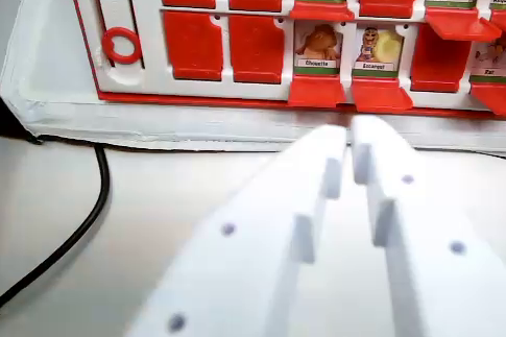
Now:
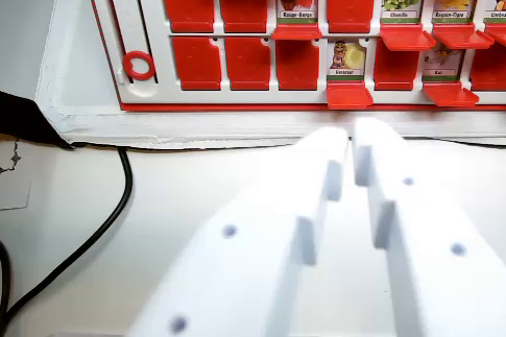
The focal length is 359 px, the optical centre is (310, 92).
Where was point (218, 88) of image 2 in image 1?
[218, 78]
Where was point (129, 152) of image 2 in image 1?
[108, 151]
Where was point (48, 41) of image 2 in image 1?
[21, 13]
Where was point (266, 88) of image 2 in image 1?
[277, 81]
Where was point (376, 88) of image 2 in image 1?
[412, 87]
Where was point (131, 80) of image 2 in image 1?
[112, 64]
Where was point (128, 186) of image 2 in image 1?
[105, 189]
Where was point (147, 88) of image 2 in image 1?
[131, 74]
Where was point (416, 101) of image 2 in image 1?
[462, 106]
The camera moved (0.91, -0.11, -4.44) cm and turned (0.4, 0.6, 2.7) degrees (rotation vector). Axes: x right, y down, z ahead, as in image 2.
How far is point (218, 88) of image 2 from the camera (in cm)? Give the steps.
Match in image 1: (218, 78)
Lens distortion: small
Without the rotation = (218, 78) rotated by (-0.4, -0.6, -2.7) degrees = (214, 85)
Disparity in x = 214 - 218 = -4 px, too small to triangulate
Estimated depth ~ 24.1 cm
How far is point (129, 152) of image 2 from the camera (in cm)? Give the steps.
Match in image 1: (108, 151)
Lens distortion: small
Without the rotation = (108, 151) rotated by (-0.4, -0.6, -2.7) degrees = (106, 164)
Disparity in x = 106 - 129 = -23 px
Pixels from centre = 106 - 310 = -204 px
Depth = (focal length * move right - pixels from centre * move ahead) / disparity = (359 * 0.91 - (-204) * (-4.44)) / (-23) = (326.69 - 905.76) / (-23) = -579.07 / (-23) = 25.2 cm
